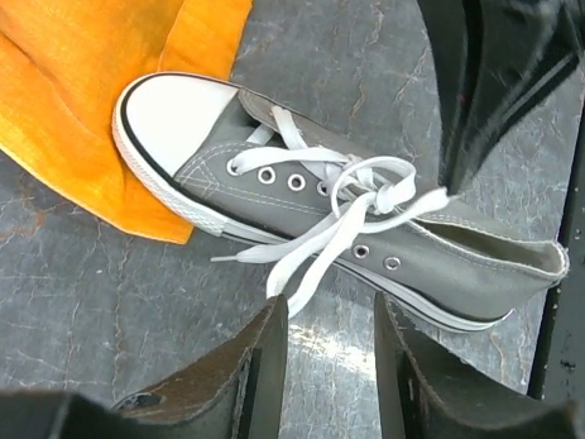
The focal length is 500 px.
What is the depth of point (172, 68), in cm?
30.3
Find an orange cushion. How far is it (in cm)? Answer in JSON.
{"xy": [41, 27], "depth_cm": 22.6}
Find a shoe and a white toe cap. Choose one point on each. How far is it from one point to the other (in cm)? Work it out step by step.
Shoe: pixel (234, 161), depth ≈ 25.1 cm
White toe cap: pixel (172, 110), depth ≈ 26.2 cm
Gap across the image ≈ 4.6 cm
Depth gap = 26.2 - 25.1 = 1.1 cm
Distance = sqrt(gap across the image^2 + depth gap^2) = sqrt(4.6^2 + 1.1^2) = 4.7 cm
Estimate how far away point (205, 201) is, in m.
0.264
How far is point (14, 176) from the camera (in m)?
0.274
